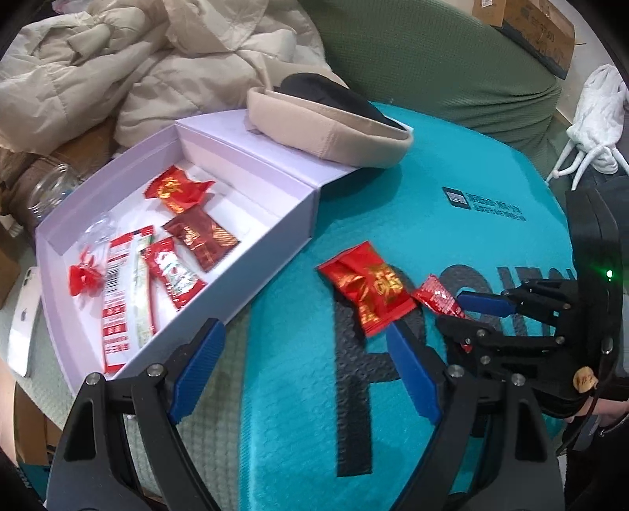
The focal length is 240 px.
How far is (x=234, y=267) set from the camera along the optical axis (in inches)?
5.39

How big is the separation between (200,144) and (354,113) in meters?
0.172

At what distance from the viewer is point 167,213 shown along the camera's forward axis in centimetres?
22.4

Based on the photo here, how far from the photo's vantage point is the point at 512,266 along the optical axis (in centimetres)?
22.0

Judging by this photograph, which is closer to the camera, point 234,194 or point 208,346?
point 208,346

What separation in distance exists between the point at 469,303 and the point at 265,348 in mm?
176

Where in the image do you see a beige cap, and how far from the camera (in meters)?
(327, 118), 0.178 meters

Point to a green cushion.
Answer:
(432, 59)

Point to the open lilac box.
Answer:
(274, 219)

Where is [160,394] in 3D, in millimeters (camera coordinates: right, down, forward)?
(-50, 48, 61)

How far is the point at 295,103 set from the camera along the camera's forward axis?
19.0 cm

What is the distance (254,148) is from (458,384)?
0.721 ft

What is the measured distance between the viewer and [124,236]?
0.636ft

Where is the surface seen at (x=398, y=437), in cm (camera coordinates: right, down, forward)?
(6.5, 13.1, 12.5)

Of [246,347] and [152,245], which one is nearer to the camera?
[246,347]

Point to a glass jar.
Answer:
(51,192)

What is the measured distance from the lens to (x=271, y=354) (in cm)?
16.0

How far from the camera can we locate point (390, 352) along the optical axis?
10.6 cm

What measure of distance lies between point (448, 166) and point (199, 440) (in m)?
0.455

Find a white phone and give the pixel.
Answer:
[24, 326]

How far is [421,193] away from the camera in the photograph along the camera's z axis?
0.271m

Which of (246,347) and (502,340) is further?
(246,347)

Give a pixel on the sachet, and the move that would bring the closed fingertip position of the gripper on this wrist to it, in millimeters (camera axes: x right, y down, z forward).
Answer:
(438, 301), offset (113, 7, 52)
